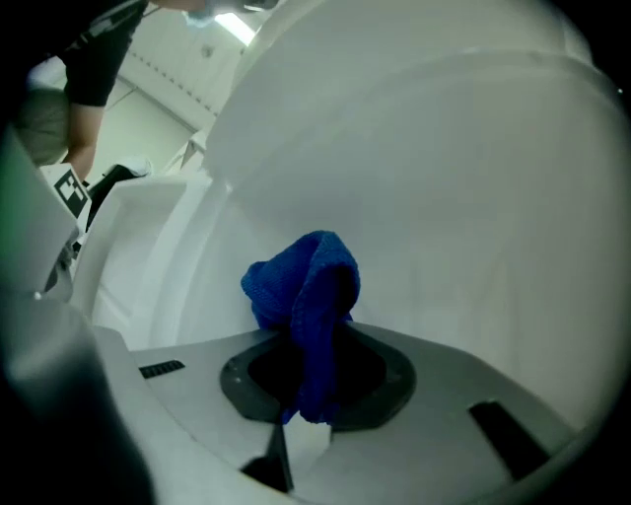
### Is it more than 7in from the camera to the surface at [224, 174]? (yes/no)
no

